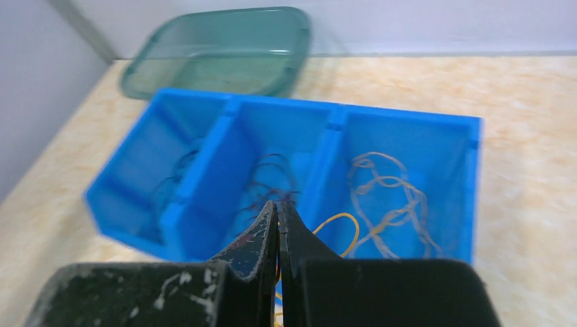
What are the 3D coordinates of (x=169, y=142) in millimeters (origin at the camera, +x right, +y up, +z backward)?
(-204, 39, -501)

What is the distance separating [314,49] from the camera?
609mm

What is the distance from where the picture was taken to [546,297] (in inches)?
11.99

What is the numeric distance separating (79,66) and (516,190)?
95.7 centimetres

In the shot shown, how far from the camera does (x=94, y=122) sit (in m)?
0.666

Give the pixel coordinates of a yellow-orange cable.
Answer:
[344, 214]

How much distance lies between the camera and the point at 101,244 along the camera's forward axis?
18.98 inches

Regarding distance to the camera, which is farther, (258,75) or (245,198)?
(258,75)

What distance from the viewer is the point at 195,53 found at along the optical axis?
69.2cm

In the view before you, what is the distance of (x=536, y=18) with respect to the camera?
452 mm

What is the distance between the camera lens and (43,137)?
693 mm

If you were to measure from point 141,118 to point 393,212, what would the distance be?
1.287ft

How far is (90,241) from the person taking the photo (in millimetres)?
491

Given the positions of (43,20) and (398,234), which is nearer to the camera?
(398,234)

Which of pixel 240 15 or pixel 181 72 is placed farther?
pixel 181 72

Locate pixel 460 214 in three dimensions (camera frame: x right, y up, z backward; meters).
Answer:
(0.162, -0.046, -0.274)

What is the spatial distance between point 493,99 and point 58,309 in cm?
54.5

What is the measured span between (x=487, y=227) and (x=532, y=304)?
0.086 meters
